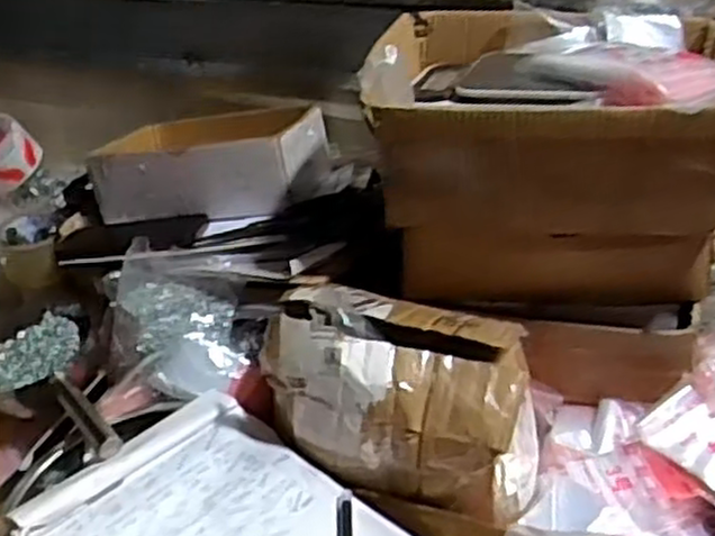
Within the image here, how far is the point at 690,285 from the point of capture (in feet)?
2.620

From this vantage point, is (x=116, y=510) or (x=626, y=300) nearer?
(x=116, y=510)

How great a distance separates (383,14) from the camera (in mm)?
963

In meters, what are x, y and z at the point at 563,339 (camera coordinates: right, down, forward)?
(0.211, 0.073, 0.867)

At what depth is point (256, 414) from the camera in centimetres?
80.8

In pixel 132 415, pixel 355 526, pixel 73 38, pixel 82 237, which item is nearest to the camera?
pixel 355 526

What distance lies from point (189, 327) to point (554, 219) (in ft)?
1.195

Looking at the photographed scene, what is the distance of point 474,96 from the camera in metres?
0.755

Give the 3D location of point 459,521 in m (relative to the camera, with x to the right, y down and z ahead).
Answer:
(0.085, 0.211, 0.713)

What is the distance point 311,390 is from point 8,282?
0.502 m

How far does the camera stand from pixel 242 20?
104.3cm

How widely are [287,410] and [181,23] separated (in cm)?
56.7

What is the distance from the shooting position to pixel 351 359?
68.6cm

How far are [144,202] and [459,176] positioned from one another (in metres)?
0.413

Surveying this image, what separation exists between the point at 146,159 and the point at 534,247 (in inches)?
17.83

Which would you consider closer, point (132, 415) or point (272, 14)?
point (132, 415)

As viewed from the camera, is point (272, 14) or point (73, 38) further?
point (73, 38)

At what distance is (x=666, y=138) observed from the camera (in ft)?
2.209

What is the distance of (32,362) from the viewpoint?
0.860 meters

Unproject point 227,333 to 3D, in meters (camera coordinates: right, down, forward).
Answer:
(-0.130, 0.065, 0.856)

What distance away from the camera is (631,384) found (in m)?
0.831

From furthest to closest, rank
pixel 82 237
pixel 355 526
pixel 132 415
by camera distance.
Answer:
pixel 82 237, pixel 132 415, pixel 355 526

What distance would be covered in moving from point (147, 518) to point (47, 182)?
26.48 inches
